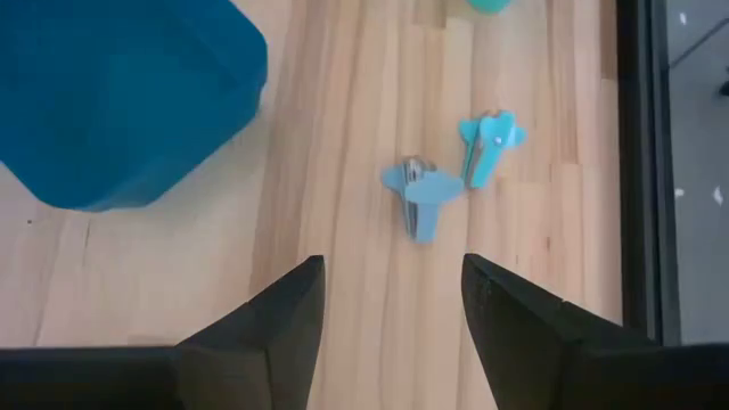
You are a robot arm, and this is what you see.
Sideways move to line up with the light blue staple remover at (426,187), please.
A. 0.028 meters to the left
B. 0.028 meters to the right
B.
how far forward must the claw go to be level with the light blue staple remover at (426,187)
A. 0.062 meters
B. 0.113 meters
B.
